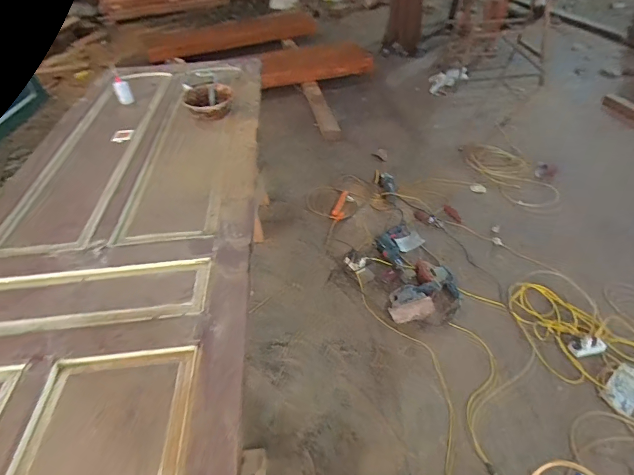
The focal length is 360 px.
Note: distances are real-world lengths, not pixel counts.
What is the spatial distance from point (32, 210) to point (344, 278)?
129.7 centimetres

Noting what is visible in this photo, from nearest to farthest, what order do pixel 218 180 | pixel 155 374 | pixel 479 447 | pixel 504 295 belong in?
pixel 155 374 → pixel 218 180 → pixel 479 447 → pixel 504 295

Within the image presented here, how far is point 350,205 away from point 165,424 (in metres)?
1.695

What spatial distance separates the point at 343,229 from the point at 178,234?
4.151 feet

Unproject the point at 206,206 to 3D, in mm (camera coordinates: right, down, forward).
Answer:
(-346, -98, 1124)

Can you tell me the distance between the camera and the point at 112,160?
1323 millimetres

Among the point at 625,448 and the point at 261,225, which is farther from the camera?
the point at 261,225

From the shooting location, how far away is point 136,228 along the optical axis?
103.9cm

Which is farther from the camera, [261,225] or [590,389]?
[261,225]

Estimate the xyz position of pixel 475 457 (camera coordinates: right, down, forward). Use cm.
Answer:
(54.7, 75.8, 124.1)

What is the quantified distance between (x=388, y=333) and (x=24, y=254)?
1326 mm

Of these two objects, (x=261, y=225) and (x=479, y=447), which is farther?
(x=261, y=225)

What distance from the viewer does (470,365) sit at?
148.8 cm

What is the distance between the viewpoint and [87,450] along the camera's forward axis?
2.054ft

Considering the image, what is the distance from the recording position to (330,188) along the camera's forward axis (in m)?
2.482

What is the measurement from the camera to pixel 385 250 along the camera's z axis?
6.194ft

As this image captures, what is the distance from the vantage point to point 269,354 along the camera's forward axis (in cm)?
155.4

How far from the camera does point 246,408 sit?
1394mm

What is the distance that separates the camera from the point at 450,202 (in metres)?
2.200

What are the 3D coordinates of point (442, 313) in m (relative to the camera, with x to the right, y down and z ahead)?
(0.563, 0.342, 1.618)

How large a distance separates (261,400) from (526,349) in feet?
3.674

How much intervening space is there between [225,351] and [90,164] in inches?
36.60

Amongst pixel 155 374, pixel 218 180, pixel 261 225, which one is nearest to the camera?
pixel 155 374
